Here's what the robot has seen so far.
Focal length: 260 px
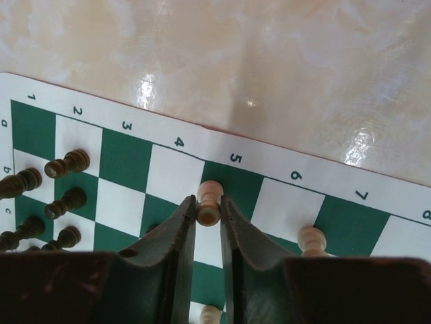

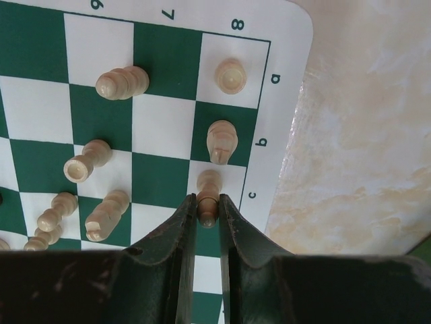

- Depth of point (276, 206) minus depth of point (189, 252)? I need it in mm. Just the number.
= 96
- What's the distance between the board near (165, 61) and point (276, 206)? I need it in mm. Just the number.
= 115
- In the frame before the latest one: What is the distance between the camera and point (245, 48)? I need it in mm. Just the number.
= 143
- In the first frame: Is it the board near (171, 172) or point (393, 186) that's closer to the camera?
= point (393, 186)
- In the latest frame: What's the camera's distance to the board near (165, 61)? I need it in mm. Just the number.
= 145
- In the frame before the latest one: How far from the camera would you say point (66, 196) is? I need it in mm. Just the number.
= 185
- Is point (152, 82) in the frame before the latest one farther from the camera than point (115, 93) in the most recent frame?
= yes
